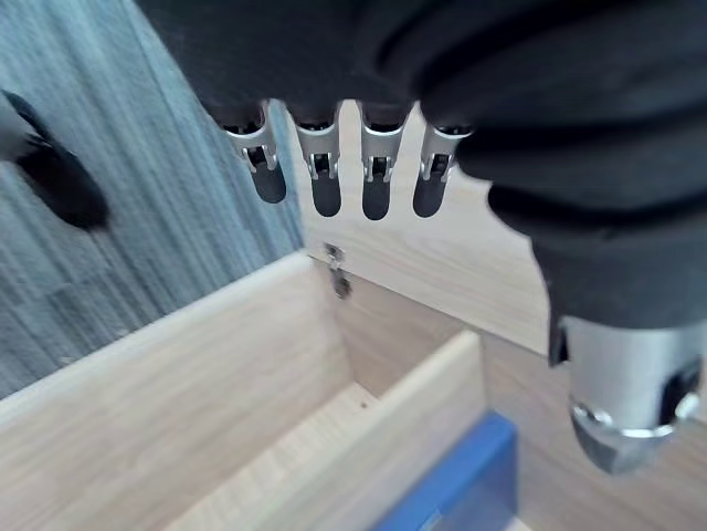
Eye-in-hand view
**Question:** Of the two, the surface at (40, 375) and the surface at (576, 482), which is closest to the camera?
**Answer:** The surface at (576, 482)

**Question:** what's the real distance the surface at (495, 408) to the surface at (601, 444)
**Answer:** 370mm

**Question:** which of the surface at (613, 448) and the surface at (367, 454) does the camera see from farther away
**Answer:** The surface at (367, 454)

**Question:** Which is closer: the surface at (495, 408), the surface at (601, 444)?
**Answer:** The surface at (601, 444)

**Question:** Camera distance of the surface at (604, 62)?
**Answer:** 36mm

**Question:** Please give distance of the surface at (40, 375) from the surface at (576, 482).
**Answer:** 724mm

